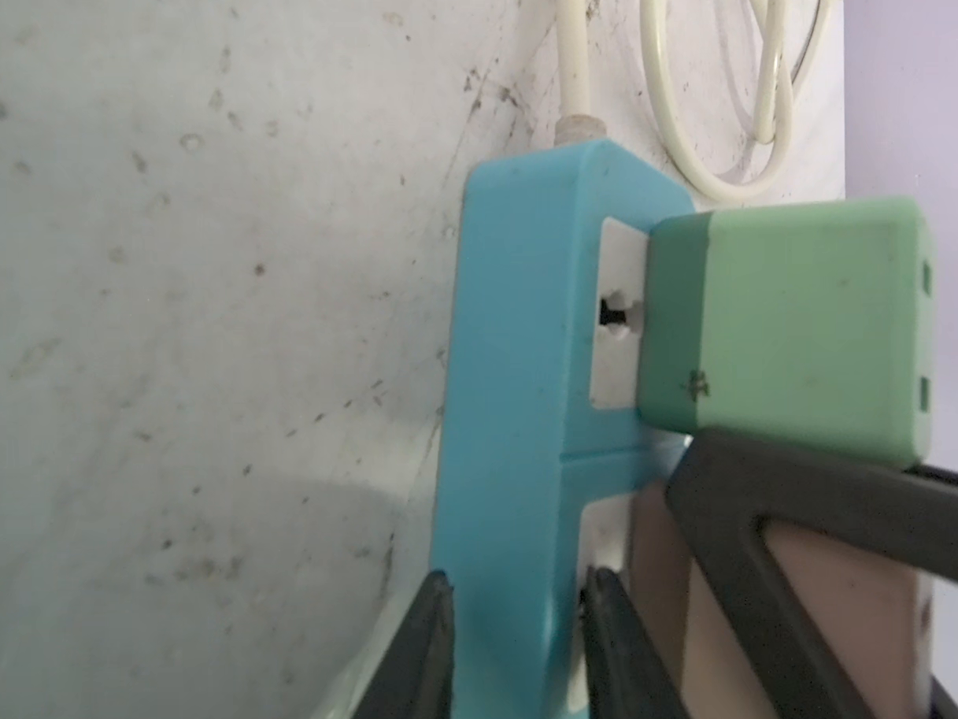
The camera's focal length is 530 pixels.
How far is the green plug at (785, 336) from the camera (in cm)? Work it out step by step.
Physical size ≈ 3.6 cm
Edges: (783, 440), (788, 206)
Size in the image = √((788 - 783)² + (440 - 206)²) = 234 px
Depth = focal length × physical size / size in the image = 530 × 3.6 / 234 = 8.2 cm
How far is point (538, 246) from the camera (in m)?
0.10
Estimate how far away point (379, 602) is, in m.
0.10
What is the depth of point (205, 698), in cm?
7.9
